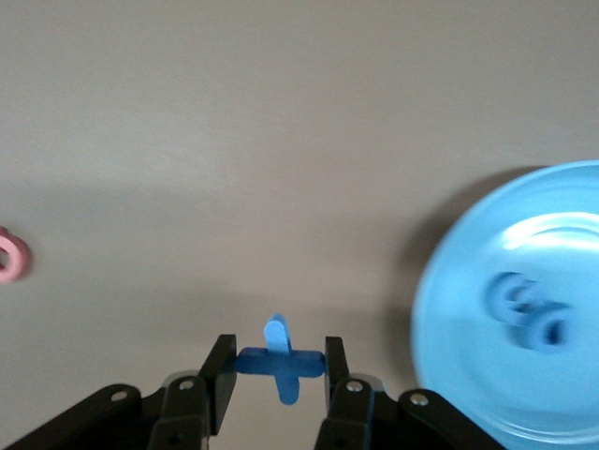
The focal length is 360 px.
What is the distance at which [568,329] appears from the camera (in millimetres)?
222

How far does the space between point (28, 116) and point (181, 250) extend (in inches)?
5.47

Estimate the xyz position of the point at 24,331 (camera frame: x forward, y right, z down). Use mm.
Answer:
(259, -200, 74)

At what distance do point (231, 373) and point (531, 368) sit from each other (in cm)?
19.9

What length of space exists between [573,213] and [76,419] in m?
0.27

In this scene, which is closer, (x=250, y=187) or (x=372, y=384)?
(x=372, y=384)

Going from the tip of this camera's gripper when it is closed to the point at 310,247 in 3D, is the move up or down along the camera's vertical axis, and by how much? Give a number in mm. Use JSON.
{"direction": "up", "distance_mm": 50}

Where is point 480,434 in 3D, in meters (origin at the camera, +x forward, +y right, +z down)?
(0.094, 0.047, 0.054)

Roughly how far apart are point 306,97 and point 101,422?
0.20 meters

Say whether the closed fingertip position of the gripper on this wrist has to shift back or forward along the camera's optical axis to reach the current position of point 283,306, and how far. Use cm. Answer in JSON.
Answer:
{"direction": "forward", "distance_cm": 8.1}

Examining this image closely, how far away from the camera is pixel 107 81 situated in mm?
240

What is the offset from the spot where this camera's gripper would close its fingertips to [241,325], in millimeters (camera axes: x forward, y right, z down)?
(84, -32, 4)

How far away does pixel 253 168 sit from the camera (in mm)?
239

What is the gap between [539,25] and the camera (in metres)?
0.22

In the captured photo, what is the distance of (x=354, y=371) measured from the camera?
246 millimetres

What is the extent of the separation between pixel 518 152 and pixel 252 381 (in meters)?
0.23

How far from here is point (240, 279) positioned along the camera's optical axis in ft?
0.81

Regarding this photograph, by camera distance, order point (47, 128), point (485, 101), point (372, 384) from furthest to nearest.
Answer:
point (47, 128) > point (485, 101) > point (372, 384)

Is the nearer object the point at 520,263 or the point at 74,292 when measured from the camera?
the point at 520,263

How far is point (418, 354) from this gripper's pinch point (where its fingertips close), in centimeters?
9.3

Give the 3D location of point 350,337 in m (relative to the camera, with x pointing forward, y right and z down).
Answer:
(0.244, 0.032, 0.073)

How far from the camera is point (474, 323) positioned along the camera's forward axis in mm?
232

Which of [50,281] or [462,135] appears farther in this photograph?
[50,281]

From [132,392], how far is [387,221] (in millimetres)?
174

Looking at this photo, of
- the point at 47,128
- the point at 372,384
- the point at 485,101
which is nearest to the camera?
the point at 372,384

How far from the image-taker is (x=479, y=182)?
230 millimetres

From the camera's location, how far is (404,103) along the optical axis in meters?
0.23
